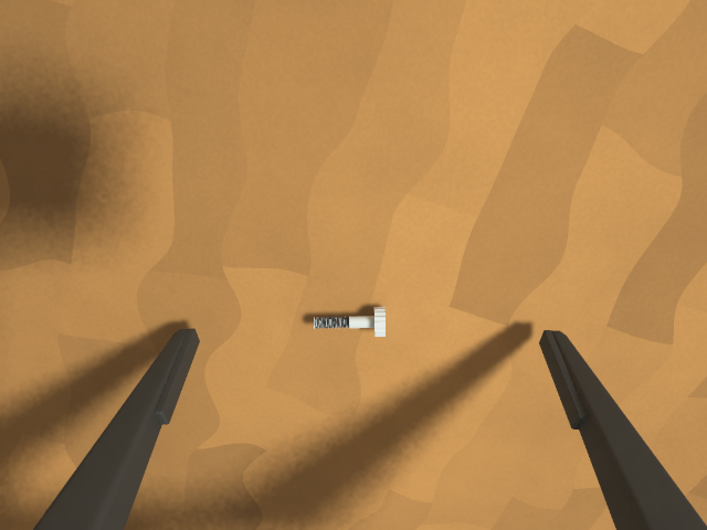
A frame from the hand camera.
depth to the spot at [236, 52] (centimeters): 8.6
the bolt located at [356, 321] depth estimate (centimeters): 10.4
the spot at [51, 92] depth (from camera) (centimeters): 9.0
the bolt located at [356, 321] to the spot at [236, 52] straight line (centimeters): 6.3
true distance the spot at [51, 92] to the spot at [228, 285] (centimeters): 5.4
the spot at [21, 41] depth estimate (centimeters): 8.6
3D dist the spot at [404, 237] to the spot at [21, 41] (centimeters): 8.7
